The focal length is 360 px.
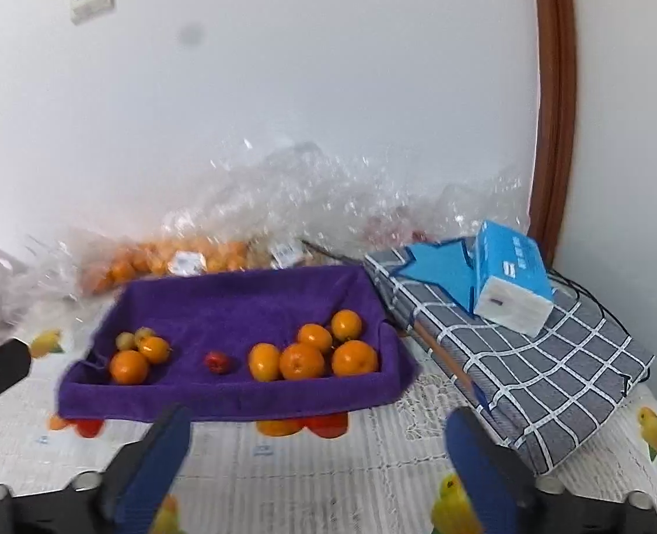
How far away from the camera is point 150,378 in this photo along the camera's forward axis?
1.103 feet

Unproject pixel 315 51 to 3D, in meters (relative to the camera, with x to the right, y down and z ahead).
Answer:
(-0.018, -0.346, 0.500)

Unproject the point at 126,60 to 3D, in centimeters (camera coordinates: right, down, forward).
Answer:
(-32.7, -35.8, 46.0)

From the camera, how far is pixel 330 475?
247mm

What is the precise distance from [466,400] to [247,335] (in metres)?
0.247

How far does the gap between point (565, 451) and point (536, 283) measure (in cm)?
19.3

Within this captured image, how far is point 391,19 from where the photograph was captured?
0.481 metres

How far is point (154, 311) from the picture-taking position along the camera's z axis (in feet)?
1.430

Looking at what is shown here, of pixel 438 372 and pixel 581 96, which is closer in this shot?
pixel 438 372

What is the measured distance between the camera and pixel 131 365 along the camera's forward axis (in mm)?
315

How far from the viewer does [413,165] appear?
596mm

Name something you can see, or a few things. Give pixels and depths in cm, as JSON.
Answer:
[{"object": "blue tissue pack", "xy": [510, 277], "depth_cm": 35.4}]

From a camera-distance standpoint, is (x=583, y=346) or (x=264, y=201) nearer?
(x=583, y=346)

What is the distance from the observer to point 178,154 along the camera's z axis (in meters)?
0.548

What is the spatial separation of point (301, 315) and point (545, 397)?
11.24 inches

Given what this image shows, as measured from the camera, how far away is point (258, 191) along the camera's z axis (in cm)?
56.5

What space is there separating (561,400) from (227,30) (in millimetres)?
657

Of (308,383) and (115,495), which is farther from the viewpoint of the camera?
(308,383)
